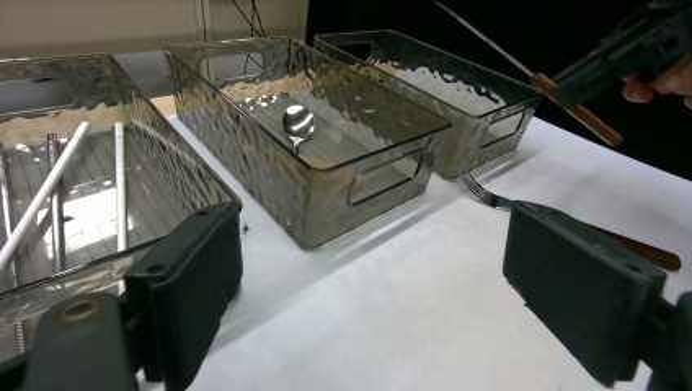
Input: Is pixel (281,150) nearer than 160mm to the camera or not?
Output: no
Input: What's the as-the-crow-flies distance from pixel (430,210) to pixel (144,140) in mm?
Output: 270
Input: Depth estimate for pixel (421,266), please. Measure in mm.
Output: 276
